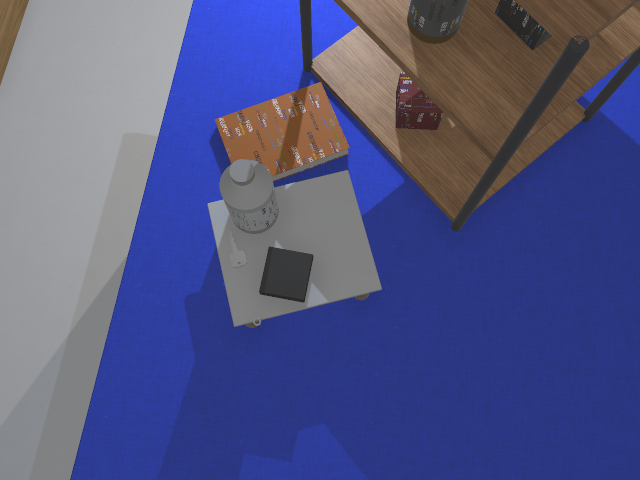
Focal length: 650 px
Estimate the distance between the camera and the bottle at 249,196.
816 millimeters or so.
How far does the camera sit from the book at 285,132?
Its depth is about 1040 millimeters.
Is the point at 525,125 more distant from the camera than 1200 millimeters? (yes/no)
no
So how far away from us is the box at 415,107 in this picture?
That's 994 millimeters.
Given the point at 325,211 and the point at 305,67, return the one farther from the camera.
The point at 305,67, I'd say.
